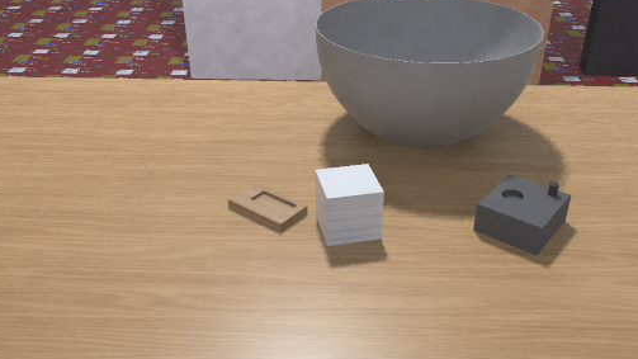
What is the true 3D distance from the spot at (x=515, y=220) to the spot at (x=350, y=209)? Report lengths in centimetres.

14

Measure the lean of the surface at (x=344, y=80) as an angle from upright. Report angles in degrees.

12

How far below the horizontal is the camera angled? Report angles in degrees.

31

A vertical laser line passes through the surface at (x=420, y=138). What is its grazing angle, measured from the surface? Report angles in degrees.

43

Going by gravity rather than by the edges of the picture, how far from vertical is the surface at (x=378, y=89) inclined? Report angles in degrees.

10

